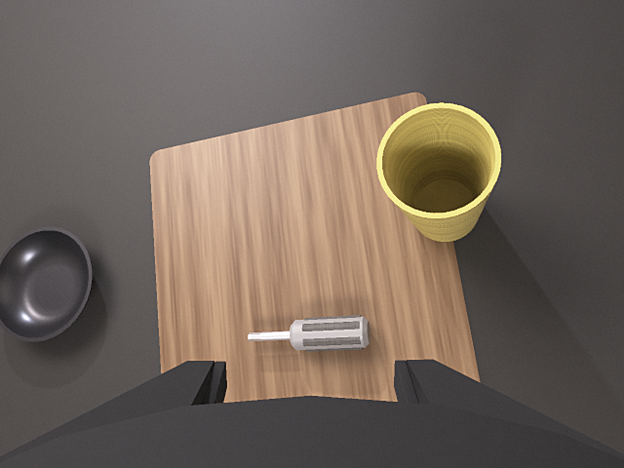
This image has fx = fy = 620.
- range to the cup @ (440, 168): 435 mm.
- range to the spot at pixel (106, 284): 504 mm.
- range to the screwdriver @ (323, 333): 428 mm.
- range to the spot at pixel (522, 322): 420 mm.
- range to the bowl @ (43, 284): 514 mm.
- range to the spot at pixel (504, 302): 426 mm.
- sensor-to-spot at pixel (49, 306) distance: 507 mm.
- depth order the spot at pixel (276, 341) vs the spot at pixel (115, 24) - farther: The spot at pixel (115, 24).
